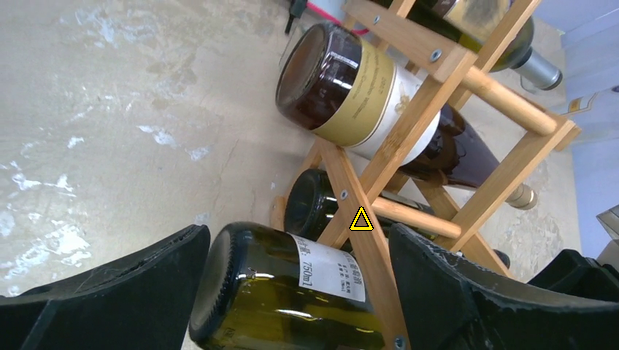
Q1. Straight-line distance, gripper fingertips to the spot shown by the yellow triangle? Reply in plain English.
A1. About 57 mm.

